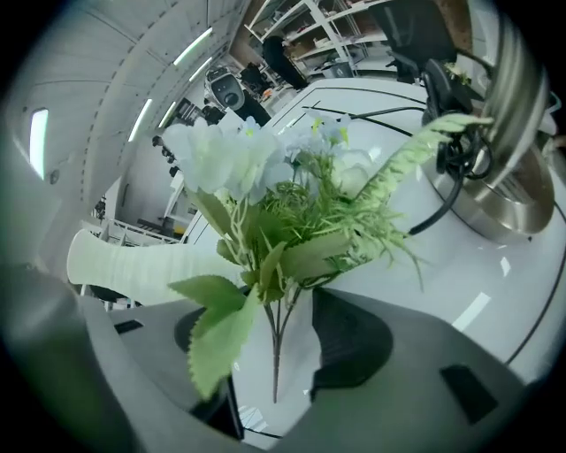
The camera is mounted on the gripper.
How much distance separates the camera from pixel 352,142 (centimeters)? 13.9 cm or so.
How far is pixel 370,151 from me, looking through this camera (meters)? 0.122 m, roughly.
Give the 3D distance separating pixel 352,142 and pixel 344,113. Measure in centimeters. Around 7.3 cm, point to point.
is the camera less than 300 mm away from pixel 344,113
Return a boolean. true
